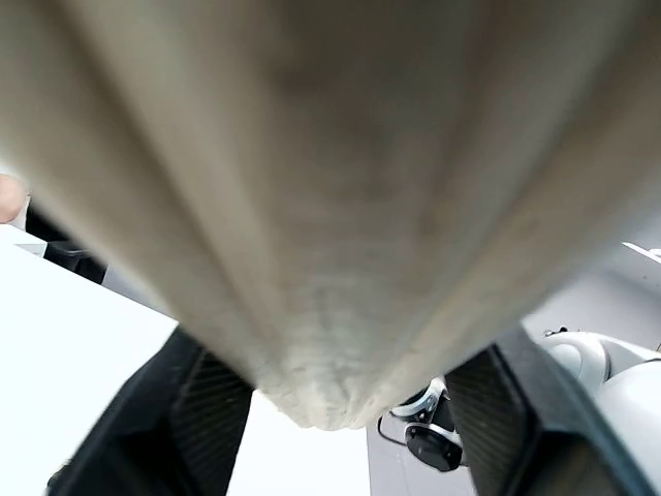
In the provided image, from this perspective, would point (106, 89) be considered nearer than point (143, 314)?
Yes

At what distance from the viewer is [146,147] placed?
1.84 inches

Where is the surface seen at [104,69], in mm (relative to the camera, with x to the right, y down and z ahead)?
(-36, -30, 48)

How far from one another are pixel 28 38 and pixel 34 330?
52.1cm

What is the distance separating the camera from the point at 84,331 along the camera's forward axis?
455 mm

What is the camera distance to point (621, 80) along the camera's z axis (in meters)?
0.041

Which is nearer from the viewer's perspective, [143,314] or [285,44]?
[285,44]

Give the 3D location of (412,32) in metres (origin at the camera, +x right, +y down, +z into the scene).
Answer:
(0.009, -0.028, 0.037)

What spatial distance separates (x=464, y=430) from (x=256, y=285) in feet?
0.193

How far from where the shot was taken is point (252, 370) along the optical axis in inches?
2.55

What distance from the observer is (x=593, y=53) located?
0.040 m

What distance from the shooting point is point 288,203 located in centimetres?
4.2

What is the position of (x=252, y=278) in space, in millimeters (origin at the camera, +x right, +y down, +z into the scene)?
(-13, 2, 46)

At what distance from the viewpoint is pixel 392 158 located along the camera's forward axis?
1.58 inches

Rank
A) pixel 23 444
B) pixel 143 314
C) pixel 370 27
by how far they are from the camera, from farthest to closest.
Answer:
pixel 143 314
pixel 23 444
pixel 370 27

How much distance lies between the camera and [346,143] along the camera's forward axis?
4.0 cm

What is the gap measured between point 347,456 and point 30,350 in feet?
1.453

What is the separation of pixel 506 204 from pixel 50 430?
44.1 cm

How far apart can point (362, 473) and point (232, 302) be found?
1.657 feet

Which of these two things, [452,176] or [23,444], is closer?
[452,176]

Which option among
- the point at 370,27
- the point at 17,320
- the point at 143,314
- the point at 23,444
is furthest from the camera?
the point at 143,314

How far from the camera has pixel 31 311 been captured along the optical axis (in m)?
0.439

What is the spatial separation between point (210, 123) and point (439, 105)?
31mm
